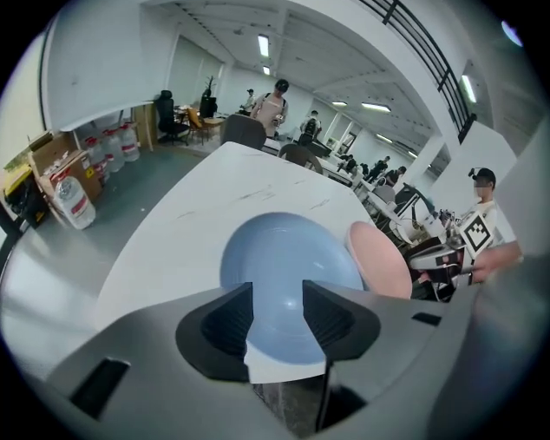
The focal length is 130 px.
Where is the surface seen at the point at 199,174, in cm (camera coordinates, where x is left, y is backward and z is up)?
(20.3, -31.2, 12.3)

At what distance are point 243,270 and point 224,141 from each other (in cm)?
128.2

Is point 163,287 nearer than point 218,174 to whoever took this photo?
Yes

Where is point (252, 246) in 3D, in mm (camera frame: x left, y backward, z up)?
(39, -225, -46)

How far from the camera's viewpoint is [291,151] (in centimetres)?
134.3

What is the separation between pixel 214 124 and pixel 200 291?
4.114 metres

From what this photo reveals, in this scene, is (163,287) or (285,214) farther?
(285,214)

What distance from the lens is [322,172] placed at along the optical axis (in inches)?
54.96

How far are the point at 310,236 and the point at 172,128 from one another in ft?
11.765

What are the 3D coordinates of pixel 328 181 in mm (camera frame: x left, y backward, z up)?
(-268, -618, 192)

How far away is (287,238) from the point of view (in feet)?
0.886

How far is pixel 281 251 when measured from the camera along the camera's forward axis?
24.6cm

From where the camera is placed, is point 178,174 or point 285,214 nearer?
point 285,214

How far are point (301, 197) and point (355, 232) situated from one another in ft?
0.642

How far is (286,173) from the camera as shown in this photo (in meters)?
0.500

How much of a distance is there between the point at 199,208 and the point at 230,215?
63 mm

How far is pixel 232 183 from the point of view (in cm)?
33.6

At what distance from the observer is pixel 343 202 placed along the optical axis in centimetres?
51.5

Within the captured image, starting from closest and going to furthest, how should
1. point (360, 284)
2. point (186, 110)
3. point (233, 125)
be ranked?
1. point (360, 284)
2. point (233, 125)
3. point (186, 110)

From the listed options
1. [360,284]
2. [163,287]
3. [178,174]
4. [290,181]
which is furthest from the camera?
[178,174]

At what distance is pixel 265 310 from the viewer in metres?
0.165

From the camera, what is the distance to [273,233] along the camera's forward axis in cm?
26.3

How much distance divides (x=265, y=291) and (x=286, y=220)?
147mm
